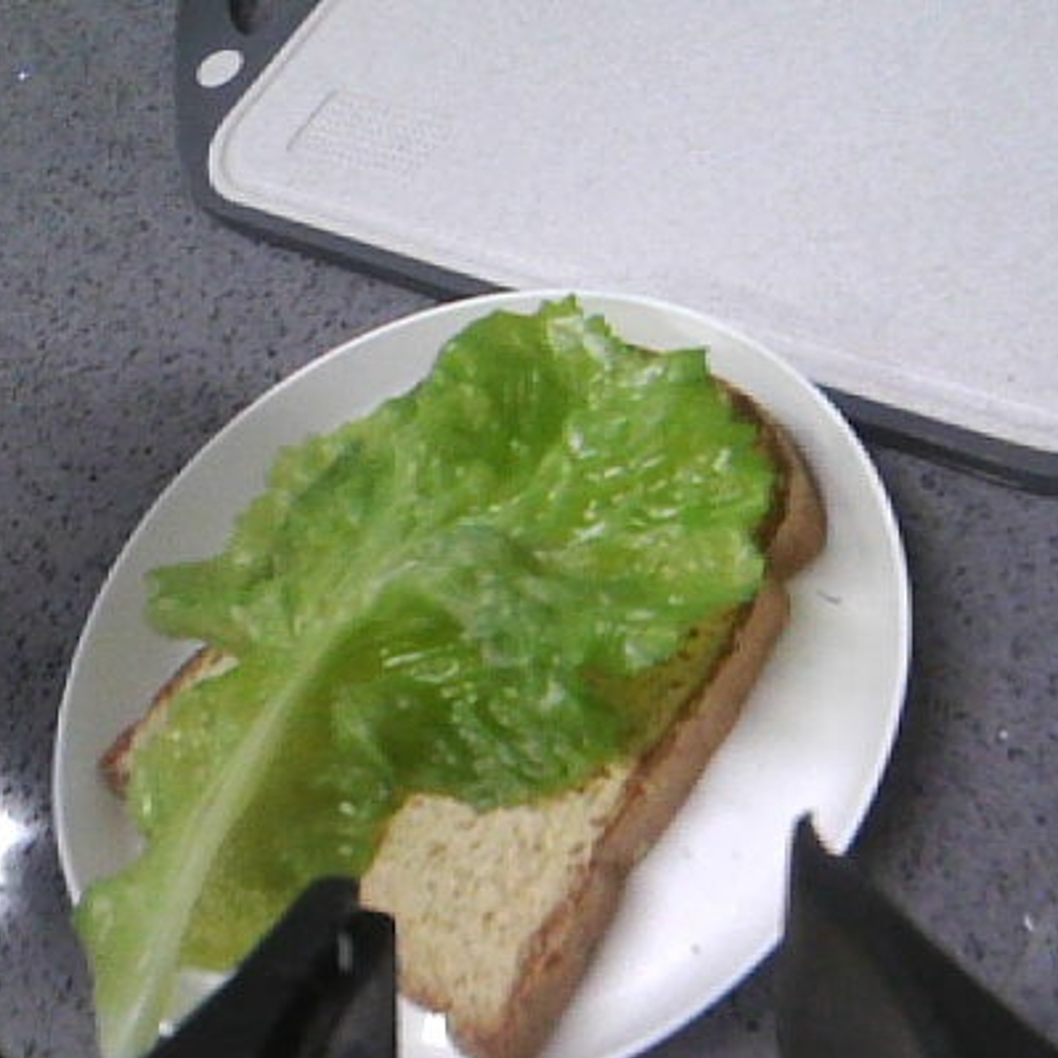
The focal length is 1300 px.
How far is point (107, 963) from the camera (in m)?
0.23
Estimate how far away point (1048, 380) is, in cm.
26.7
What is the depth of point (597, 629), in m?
0.22
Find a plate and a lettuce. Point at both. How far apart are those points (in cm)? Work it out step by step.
Plate: pixel (807, 749), depth ~ 24.3 cm
Lettuce: pixel (452, 576), depth ~ 23.2 cm
Difference in the image plane ~ 7.3 cm
Depth difference = 24.3 - 23.2 = 1.1 cm
Straight-line distance = sqrt(difference in the image plane**2 + depth difference**2) = sqrt(7.3**2 + 1.1**2) = 7.4 cm
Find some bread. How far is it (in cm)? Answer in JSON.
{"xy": [499, 900], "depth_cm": 23.5}
